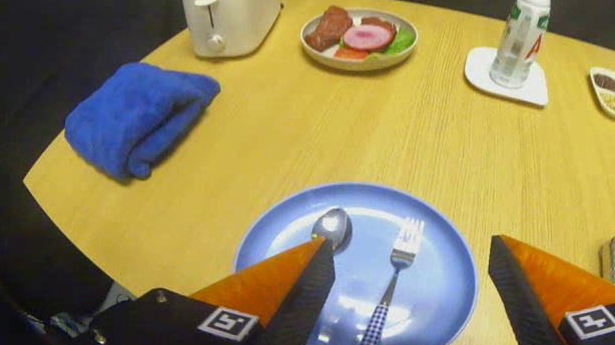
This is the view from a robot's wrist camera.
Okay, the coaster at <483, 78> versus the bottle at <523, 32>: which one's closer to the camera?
bottle
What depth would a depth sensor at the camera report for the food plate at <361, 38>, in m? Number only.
0.49
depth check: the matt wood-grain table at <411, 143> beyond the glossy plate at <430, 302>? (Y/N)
Y
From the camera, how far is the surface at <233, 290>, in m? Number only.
0.11
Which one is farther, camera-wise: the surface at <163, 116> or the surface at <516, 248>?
surface at <163, 116>
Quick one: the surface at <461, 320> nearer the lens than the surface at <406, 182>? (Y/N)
Y
